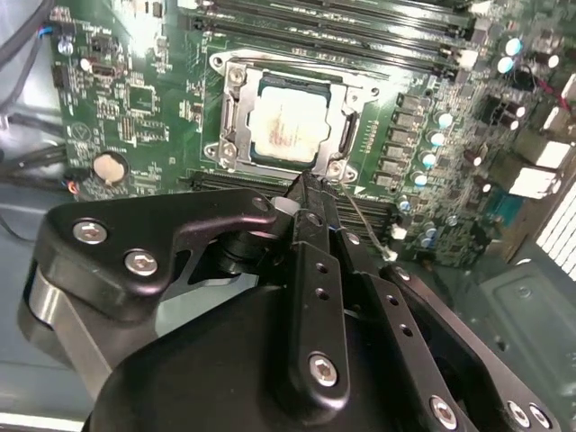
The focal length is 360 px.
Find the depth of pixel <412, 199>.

About 9.7 inches.

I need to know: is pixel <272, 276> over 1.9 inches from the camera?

Yes.

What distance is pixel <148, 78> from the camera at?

About 8.3 inches.

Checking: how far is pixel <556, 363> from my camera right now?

About 6.7 inches.

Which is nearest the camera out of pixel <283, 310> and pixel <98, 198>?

Pixel <283, 310>.

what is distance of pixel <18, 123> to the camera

About 9.6 inches.

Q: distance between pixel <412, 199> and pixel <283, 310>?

About 7.6 inches.

